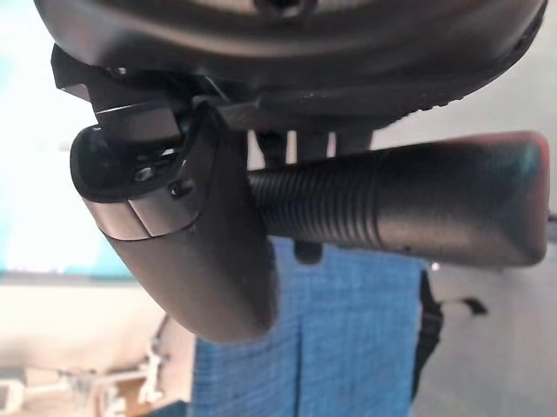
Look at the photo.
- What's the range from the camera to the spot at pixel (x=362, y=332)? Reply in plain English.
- Somewhere near 26.4 cm.
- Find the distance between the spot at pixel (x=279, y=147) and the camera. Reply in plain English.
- It's 12.7 cm away.
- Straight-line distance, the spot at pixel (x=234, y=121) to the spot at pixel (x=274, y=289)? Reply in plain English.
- I'd say 5.8 cm.
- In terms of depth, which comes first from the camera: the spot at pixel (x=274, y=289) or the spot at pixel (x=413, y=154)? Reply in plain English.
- The spot at pixel (x=413, y=154), by the look of it.
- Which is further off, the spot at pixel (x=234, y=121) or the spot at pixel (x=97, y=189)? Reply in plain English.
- The more distant is the spot at pixel (x=234, y=121).
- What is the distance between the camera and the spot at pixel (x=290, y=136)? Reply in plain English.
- Roughly 12.9 cm from the viewpoint.
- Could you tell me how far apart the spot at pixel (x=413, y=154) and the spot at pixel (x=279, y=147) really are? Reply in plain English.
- Looks like 7.4 cm.
